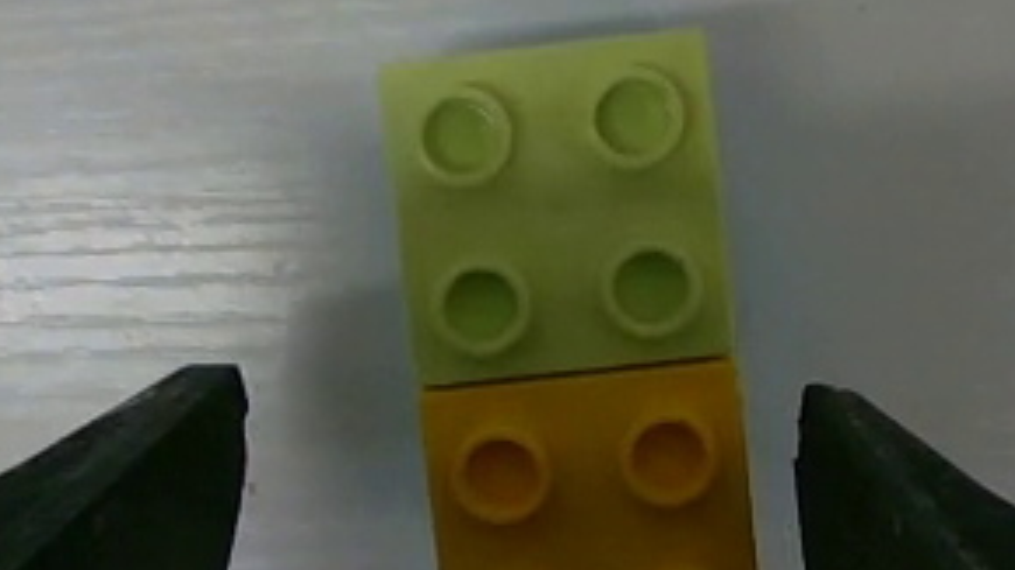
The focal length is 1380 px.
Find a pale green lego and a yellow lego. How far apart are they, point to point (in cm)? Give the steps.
Pale green lego: at (554, 173), depth ~ 13.2 cm
Yellow lego: at (586, 491), depth ~ 13.4 cm
Difference across the image ~ 3.1 cm
Depth difference = 13.4 - 13.2 = 0.2 cm
Distance = sqrt(difference across the image**2 + depth difference**2) = sqrt(3.1**2 + 0.2**2) = 3.1 cm
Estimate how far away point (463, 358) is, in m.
0.133
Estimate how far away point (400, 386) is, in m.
0.173
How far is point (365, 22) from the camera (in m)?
0.169
